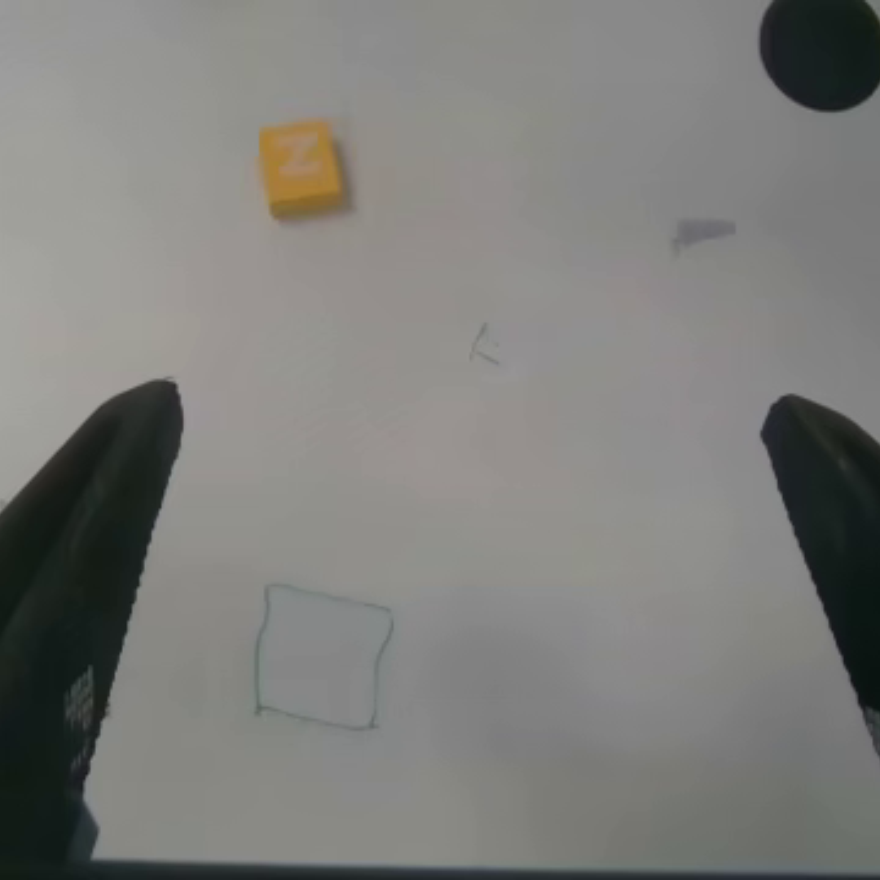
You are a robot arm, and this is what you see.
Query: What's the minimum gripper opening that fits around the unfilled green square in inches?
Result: 1.8
